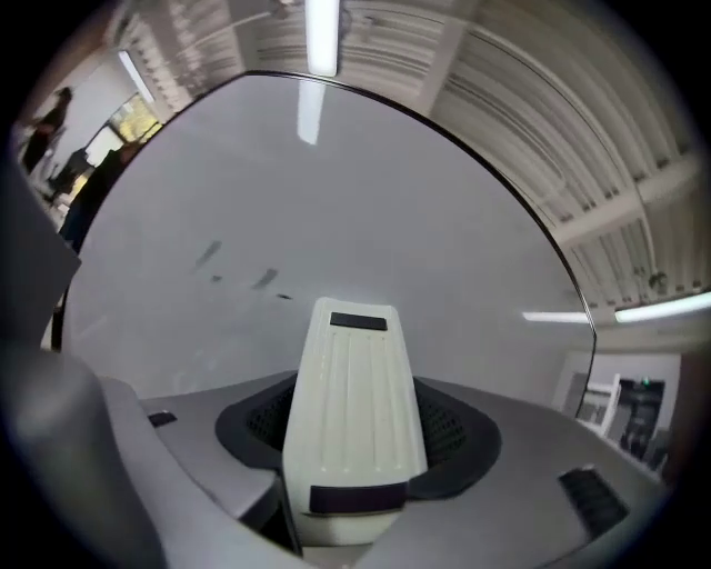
The camera is separated from the point at (380, 409) by 0.07 m.
From the lens, the point at (334, 416) is about 0.06 m away.
The depth of the point at (402, 377) is 0.08 m.
The point at (351, 389) sits 0.08 m from the camera.
